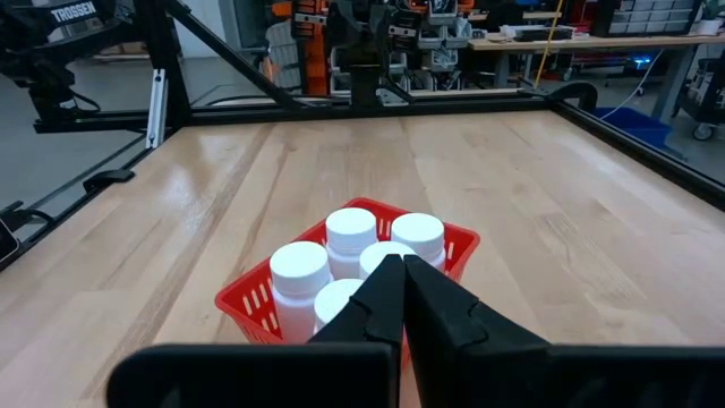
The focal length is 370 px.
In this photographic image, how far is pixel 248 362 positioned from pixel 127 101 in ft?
13.211

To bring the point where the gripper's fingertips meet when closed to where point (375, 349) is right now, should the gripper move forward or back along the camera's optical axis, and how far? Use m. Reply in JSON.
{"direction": "back", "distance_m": 0.074}

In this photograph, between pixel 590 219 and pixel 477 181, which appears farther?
pixel 477 181

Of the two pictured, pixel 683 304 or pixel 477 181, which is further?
pixel 477 181

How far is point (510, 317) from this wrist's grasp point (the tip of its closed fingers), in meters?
0.204

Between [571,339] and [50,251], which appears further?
[50,251]

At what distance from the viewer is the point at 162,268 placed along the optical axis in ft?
1.115

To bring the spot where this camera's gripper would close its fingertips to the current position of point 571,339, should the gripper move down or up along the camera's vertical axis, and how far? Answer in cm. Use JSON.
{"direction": "down", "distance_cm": 7.5}

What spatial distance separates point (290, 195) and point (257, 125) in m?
0.311

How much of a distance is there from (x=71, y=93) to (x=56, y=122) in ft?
0.215

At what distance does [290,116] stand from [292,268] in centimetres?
55.2

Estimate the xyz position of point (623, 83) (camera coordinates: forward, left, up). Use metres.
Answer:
(3.799, -2.717, 1.295)

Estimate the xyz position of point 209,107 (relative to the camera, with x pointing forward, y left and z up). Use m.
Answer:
(0.749, 0.319, 0.205)

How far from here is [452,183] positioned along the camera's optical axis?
47.0 centimetres

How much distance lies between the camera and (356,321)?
0.214 feet

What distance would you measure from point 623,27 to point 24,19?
2.818 metres

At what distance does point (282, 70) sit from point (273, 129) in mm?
2144

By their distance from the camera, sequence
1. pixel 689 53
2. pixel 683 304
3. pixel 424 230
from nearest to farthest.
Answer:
pixel 424 230
pixel 683 304
pixel 689 53

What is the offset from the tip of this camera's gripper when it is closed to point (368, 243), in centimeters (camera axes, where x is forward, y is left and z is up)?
(14.2, 0.8, -0.6)

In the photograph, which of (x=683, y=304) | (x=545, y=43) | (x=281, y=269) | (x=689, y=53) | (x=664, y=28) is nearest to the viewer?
(x=281, y=269)

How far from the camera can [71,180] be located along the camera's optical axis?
2.456m

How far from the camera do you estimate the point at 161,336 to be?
10.68 inches

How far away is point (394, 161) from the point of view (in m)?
0.534

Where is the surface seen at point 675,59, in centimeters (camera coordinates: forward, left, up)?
(257.2, -220.8, 104.6)

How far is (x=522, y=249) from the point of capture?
344mm

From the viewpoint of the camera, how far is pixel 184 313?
0.290 meters

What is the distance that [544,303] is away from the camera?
286 millimetres
